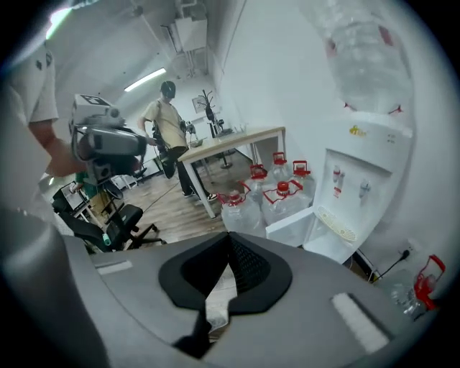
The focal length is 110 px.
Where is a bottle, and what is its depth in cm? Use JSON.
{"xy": [241, 215], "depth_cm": 63.1}
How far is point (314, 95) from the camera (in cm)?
46.7
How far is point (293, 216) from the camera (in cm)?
52.4
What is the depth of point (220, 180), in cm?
211.1
